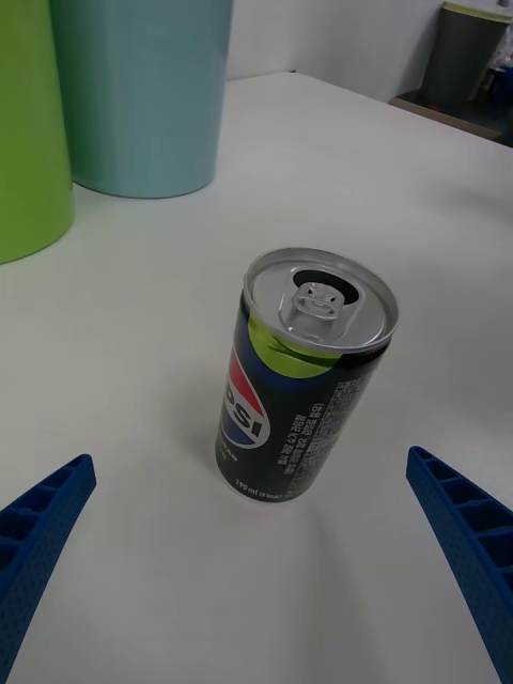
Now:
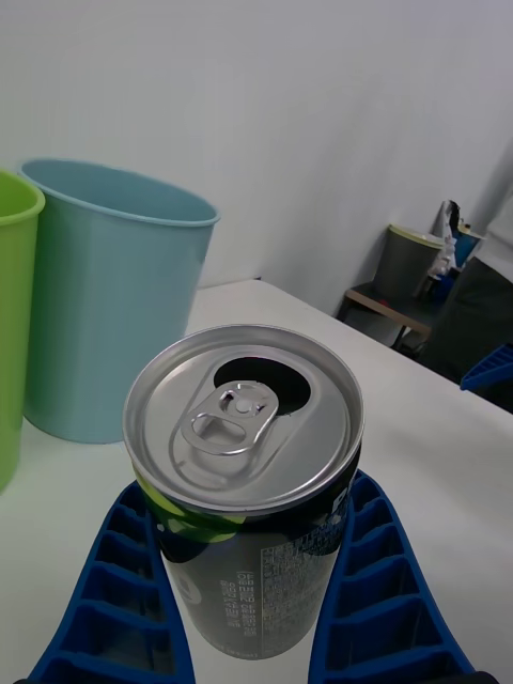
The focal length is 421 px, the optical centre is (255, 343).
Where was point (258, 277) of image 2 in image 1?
[292, 70]
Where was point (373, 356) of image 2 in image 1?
[434, 133]
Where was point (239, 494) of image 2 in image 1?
moved
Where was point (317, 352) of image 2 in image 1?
moved
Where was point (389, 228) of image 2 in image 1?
[443, 6]
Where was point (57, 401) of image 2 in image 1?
[99, 147]
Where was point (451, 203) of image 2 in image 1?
out of view
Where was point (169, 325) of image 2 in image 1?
[207, 30]
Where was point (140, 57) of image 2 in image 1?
out of view
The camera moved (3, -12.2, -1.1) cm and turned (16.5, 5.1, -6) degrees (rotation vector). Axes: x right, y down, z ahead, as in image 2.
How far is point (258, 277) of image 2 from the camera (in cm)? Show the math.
Same point in image 1: (292, 70)
Lens distortion: small
Without the rotation = (292, 70) rotated by (-16.5, -5.1, 6) degrees = (271, 222)
Parallax in y = 222 - 277 = -55 px
Pixels from centre = 222 - 343 = -121 px
Depth = (focal length * move down - pixels from centre * move ahead) / parallax = (421 * (-12.2) - (-121) * (-1.1)) / (-55) = (-5136.2 - 133.1) / (-55) = -5269.3 / (-55) = 95.8 cm
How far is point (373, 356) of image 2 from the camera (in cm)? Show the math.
Same point in image 1: (434, 133)
Lens distortion: small
Without the rotation = (434, 133) rotated by (-16.5, -5.1, 6) degrees = (391, 288)
Parallax in y = 288 - 356 = -68 px
Pixels from centre = 288 - 343 = -55 px
Depth = (focal length * move down - pixels from centre * move ahead) / parallax = (421 * (-12.2) - (-55) * (-1.1)) / (-68) = (-5136.2 - 60.5) / (-68) = -5196.7 / (-68) = 76.4 cm
